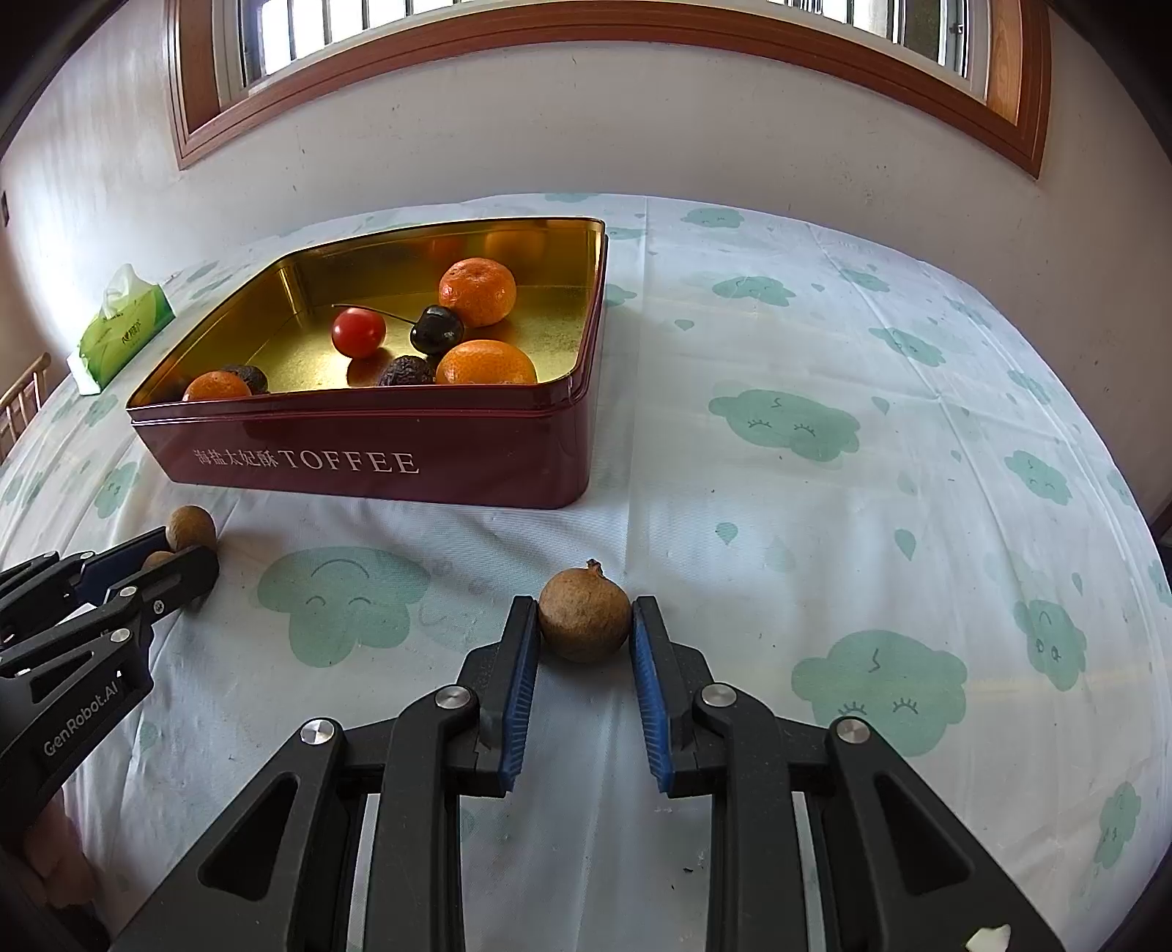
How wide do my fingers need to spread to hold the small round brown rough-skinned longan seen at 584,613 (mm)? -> 23
